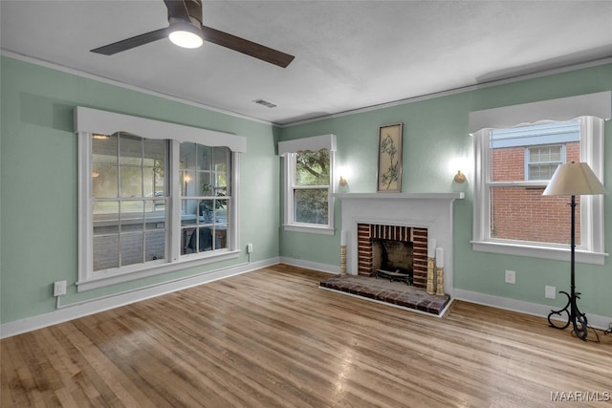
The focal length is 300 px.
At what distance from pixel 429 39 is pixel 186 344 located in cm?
331

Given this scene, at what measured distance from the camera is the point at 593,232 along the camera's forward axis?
287 centimetres

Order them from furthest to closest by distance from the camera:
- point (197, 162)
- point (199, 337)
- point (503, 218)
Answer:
point (197, 162) → point (503, 218) → point (199, 337)

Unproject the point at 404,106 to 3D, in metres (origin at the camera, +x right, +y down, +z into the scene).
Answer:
(1.35, -1.34, 4.05)

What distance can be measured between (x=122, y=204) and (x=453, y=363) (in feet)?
12.3

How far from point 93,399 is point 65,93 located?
286 centimetres

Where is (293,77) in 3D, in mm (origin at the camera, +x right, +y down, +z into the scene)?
(-143, -1398, 3268)

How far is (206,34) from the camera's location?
5.54 ft

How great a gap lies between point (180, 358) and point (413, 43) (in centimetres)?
323

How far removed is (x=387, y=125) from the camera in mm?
4195

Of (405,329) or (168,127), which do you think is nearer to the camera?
(405,329)

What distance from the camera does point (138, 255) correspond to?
12.2 ft

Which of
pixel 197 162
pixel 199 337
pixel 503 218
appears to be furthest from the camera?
pixel 197 162

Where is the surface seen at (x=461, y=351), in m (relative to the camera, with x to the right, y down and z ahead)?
(1.29, 1.22, 2.45)

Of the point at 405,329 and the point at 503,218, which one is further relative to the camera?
the point at 503,218

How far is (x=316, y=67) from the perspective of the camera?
2.99 metres

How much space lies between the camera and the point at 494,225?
347cm

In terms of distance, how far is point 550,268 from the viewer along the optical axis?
3086 mm

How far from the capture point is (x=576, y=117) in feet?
9.32

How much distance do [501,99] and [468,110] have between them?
0.34 meters

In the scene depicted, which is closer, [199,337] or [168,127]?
[199,337]

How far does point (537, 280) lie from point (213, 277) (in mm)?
4063

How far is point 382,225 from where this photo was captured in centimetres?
421
